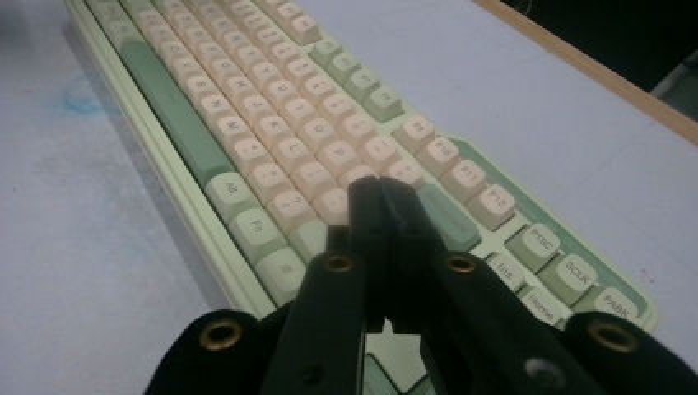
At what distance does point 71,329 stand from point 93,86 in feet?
0.514

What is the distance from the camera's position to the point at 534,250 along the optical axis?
160 millimetres

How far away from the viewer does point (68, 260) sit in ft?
0.513

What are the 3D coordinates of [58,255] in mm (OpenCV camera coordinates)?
(-128, 26, 157)

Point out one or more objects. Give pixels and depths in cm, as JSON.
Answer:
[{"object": "function keys", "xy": [469, 176], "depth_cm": 17.9}]

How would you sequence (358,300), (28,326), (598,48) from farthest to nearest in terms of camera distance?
(598,48) > (28,326) > (358,300)

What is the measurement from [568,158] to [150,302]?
287 mm

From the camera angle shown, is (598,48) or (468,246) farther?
(598,48)

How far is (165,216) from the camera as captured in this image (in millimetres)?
178

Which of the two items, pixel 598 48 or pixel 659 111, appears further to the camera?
pixel 598 48

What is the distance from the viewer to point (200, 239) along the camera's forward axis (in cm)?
15.5

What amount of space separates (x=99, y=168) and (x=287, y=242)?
11.7 centimetres

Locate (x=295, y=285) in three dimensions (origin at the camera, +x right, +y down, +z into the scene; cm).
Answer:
(-2.0, 3.4, 13.9)

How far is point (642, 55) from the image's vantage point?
1.320 m

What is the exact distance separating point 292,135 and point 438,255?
131mm

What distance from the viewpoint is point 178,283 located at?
15.9cm

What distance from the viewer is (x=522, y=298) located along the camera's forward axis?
14.6 cm

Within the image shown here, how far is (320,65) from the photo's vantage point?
23.0 cm
